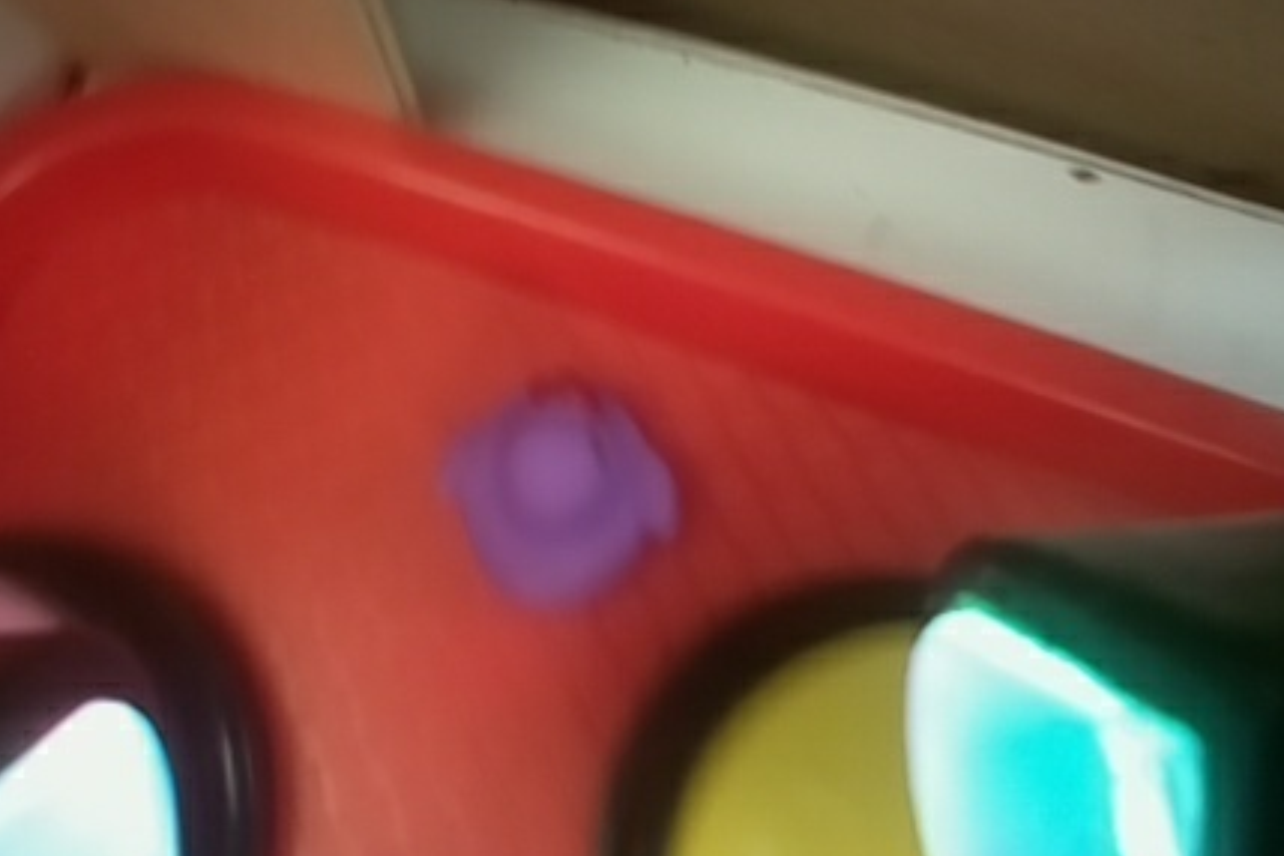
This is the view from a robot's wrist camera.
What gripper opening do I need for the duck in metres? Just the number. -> 0.030
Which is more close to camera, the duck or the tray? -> duck
